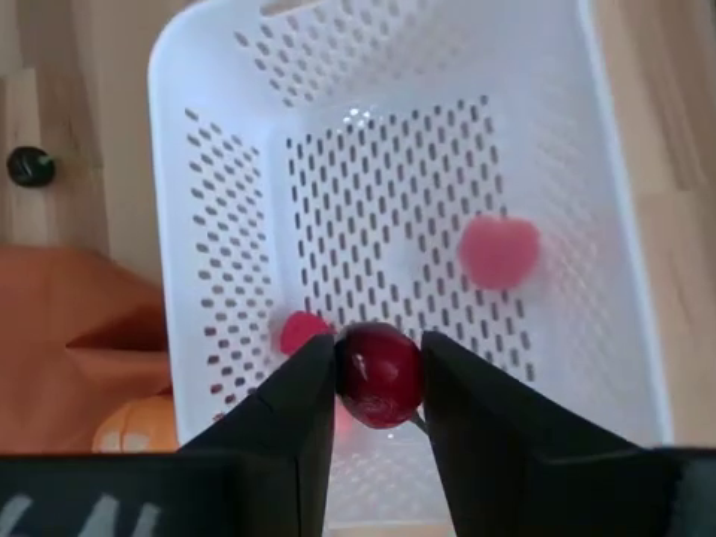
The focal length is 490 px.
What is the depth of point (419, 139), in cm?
23.7
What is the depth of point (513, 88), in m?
0.212
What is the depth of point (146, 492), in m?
0.036
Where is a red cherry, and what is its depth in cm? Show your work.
Pixel: (376, 352)
Edge pixels: (379, 322), (379, 427)
Size in the image = 427 - 322 = 105 px
Actual size ≈ 2.2 cm
Distance = focal length * actual size / size in the image = 490 * 2.2 / 105 = 10.3 cm
